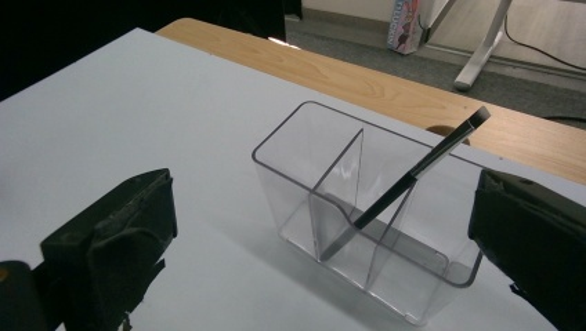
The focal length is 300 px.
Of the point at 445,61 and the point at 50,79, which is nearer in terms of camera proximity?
the point at 50,79

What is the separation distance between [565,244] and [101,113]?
45.8 cm

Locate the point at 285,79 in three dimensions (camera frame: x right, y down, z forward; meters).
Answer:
(-0.010, -0.123, 0.431)

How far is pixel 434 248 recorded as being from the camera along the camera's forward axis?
0.757 feet

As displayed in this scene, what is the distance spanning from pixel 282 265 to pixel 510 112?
31.6 centimetres

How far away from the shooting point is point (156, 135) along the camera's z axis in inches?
13.87

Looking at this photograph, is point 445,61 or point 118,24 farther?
point 445,61

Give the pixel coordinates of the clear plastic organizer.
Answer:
(344, 258)

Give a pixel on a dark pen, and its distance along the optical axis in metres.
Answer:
(405,182), 0.174 metres

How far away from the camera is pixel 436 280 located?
140mm

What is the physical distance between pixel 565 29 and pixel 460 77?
0.761 metres

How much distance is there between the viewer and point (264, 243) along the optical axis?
9.94 inches

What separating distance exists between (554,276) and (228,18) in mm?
1629

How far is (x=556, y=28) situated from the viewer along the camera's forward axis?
1.567 m

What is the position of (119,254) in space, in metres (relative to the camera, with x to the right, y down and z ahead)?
(-0.037, 0.019, 0.063)

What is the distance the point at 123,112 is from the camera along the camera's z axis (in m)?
0.388

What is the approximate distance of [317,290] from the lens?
8.83 inches

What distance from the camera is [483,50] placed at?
1445 millimetres

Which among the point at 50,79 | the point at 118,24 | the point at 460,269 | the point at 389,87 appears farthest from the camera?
the point at 118,24
